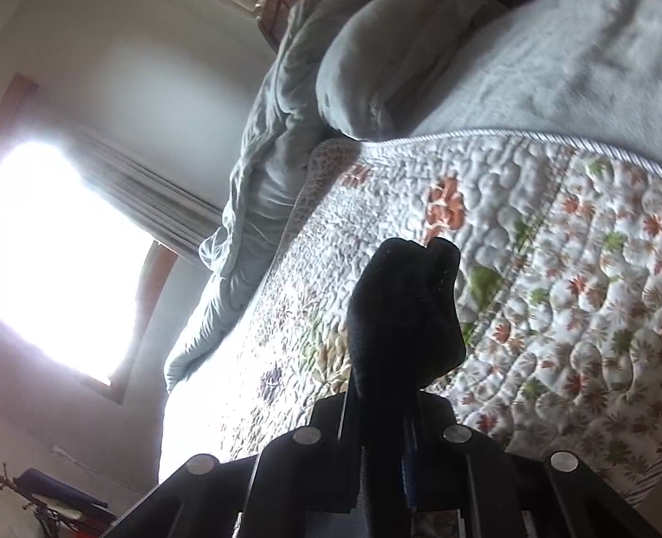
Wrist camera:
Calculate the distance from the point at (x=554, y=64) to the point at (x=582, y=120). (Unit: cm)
10.9
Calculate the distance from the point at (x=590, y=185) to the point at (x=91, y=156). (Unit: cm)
243.8
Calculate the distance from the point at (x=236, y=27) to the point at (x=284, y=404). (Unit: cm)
237.0
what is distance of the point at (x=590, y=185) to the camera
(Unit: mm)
183
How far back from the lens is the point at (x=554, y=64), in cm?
25.9
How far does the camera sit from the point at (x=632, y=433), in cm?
10.7
